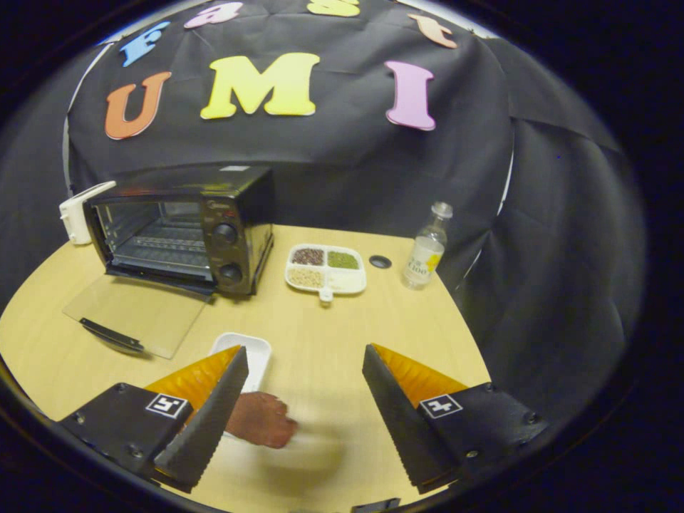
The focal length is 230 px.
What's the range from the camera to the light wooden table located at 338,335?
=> ~314 millimetres.
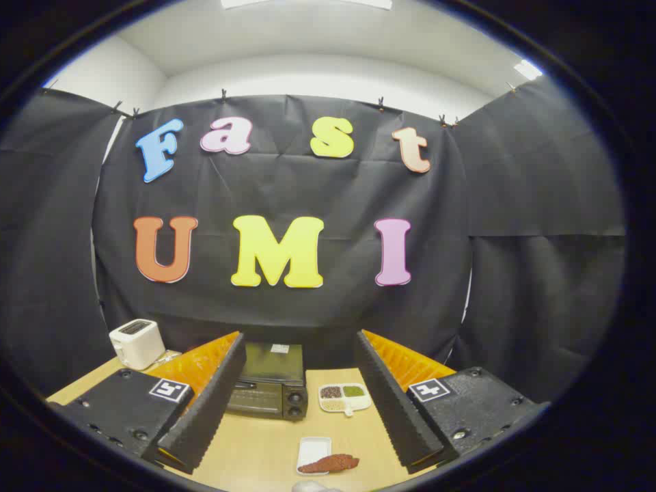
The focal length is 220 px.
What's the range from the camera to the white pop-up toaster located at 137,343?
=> ~412 millimetres.
